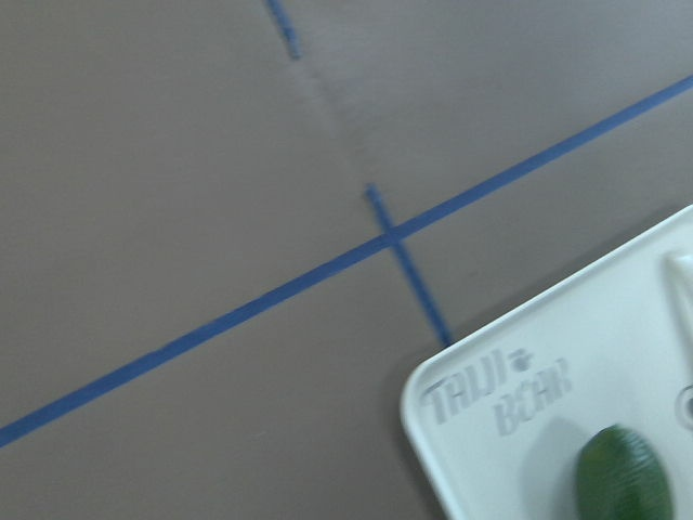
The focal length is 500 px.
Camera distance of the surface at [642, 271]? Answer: Approx. 38.3 centimeters.
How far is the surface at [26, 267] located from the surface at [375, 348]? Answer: Approx. 22.1 centimeters.
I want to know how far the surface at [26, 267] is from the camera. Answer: Approx. 30.3 centimeters.
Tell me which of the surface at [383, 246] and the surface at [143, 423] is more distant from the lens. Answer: The surface at [383, 246].
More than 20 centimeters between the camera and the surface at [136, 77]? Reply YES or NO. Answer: YES.
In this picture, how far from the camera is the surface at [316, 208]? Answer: Approx. 34.3 centimeters.
